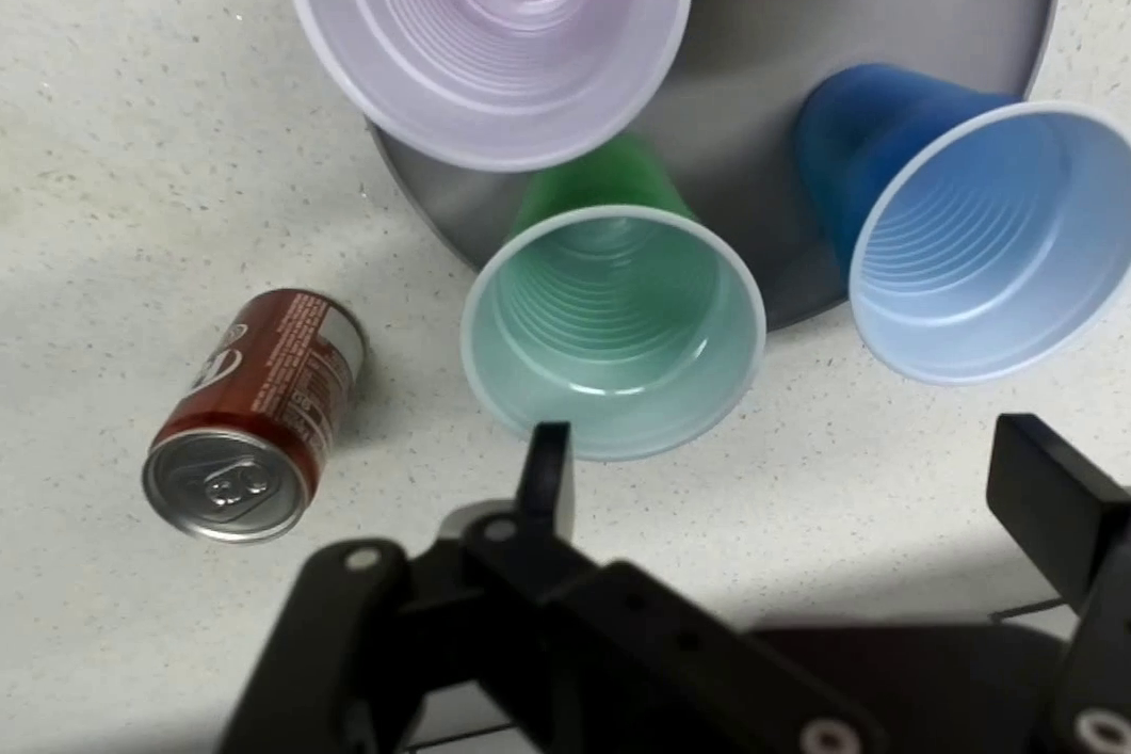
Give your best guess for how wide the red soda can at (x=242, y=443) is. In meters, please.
0.057 m

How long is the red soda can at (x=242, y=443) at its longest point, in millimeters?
111 mm

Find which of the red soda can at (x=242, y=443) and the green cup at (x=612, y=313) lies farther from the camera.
the green cup

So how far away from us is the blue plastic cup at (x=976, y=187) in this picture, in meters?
0.284 m

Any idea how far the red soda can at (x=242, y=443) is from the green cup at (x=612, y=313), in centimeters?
14.1 cm

